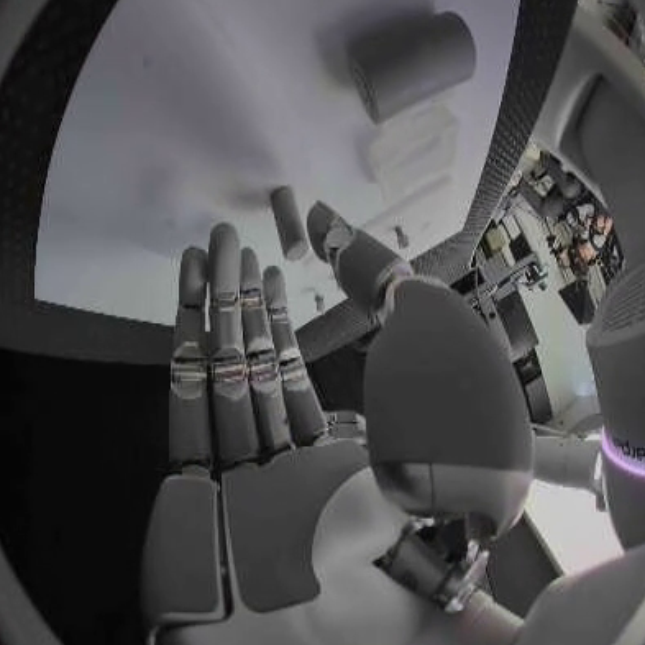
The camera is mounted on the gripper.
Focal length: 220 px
> Tell me: pixel (430, 260) or pixel (320, 166), which is nearer the camera? Tell me briefly.
Looks like pixel (320, 166).
> Tell me: pixel (279, 219) or pixel (524, 256), which is nearer the camera? Tell me briefly.
Looks like pixel (279, 219).
> Tell me: pixel (204, 143) or pixel (409, 192), which is nearer the camera? Tell me briefly.
Looks like pixel (204, 143).
> Calculate the distance from pixel (524, 256) to pixel (430, 260). In cm, please. A rough figure will do. Tell me briefly.
Roughly 133 cm.
> distance camera pixel (356, 143)
In cm, please. A rough figure will do. Tell me briefly.
Depth: 13 cm.
